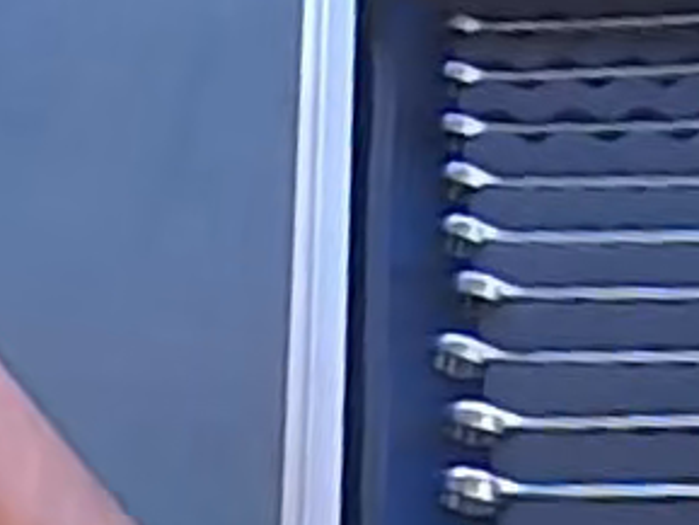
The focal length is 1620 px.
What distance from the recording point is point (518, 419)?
0.601 metres

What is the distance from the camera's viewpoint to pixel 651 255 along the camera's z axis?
2.056ft

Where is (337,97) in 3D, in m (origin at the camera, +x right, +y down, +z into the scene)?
(-0.005, -0.067, 0.667)

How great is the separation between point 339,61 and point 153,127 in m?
1.050

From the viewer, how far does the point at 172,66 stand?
1.694 meters

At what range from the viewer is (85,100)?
1.716 m

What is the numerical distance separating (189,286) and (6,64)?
0.300 m

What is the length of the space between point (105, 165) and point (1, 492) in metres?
1.351

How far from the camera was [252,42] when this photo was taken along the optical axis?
1670 millimetres

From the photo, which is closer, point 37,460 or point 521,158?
point 37,460

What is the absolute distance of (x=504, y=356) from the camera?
2.006 feet

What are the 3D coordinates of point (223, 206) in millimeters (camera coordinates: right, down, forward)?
(-128, -57, 1689)

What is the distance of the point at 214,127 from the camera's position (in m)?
1.683

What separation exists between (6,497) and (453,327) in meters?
0.262

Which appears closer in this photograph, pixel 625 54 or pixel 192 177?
pixel 625 54

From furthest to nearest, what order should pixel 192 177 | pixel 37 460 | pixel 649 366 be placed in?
pixel 192 177 > pixel 649 366 > pixel 37 460

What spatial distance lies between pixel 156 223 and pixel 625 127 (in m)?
1.104

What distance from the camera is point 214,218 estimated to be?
1.691m

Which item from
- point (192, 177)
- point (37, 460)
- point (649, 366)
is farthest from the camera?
point (192, 177)

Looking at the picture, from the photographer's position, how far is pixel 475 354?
61.2 cm

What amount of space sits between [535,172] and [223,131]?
3.478ft

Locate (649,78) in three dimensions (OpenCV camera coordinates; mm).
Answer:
(122, -75, 654)

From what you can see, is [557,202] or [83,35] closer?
[557,202]
